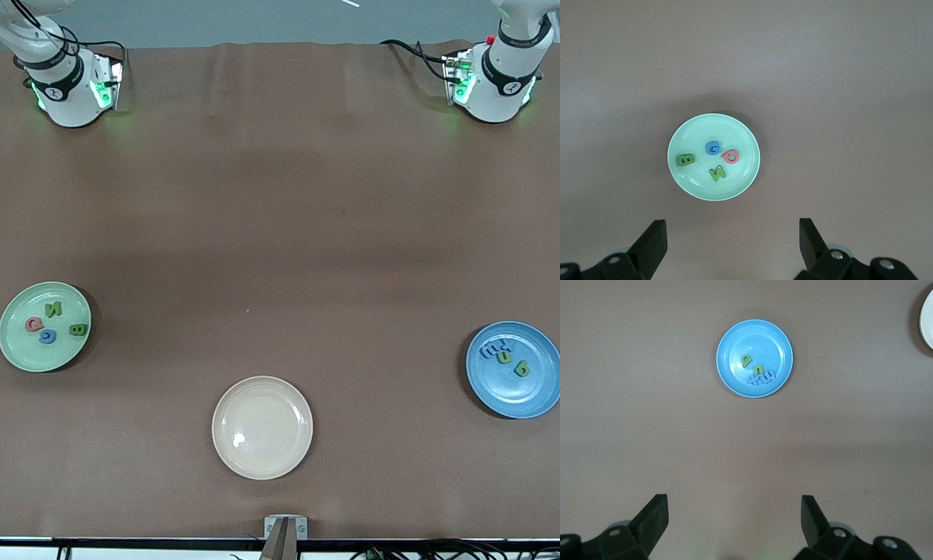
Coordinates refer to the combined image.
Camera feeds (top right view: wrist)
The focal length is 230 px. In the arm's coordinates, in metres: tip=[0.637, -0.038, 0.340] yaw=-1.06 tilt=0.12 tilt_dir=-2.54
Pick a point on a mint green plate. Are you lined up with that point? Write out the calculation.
Mint green plate: pixel (685, 175)
Going straight down, the gripper lands at: (739, 131)
Error right in the image ≈ -0.123 m
Error up in the image ≈ -0.099 m
Image right, in the arm's axes = (cos(yaw), sin(yaw)) = (cos(-1.06), sin(-1.06)) = (0.489, -0.872)
Image up, in the arm's axes = (-sin(yaw), cos(yaw)) = (0.872, 0.489)
Move = error right × image right + error up × image up = -0.123 × (0.489, -0.872) + (-0.099) × (0.872, 0.489) = (-0.146, 0.059) m
Target = tip + move = (0.637, -0.038) + (-0.146, 0.059) = (0.491, 0.021) m
Distance to move = √((-0.146)² + 0.059²) = 0.157 m
Lined up (within 0.02 m)? 0.157 ≥ 0.02, so no
